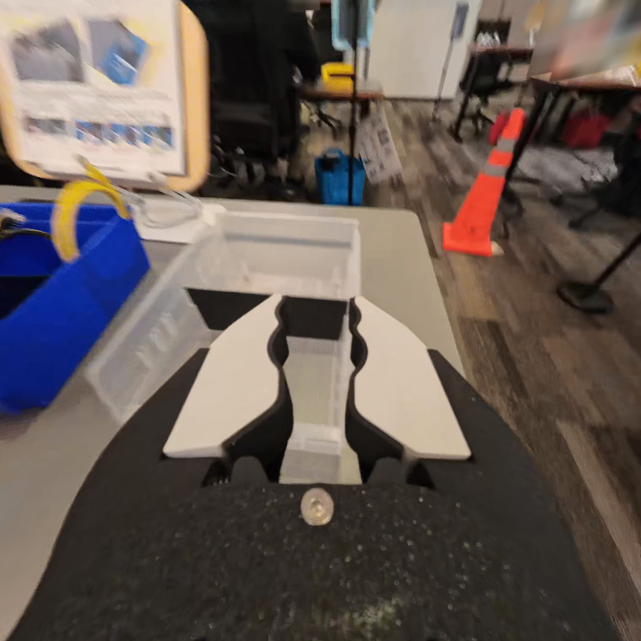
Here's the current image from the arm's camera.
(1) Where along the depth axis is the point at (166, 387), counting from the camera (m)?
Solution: 0.077
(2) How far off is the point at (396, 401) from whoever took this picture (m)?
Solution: 0.074
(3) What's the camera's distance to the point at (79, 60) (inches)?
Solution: 15.5
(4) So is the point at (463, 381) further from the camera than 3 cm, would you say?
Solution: yes
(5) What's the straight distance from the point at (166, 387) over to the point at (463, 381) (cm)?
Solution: 8.7
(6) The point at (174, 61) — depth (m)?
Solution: 0.380
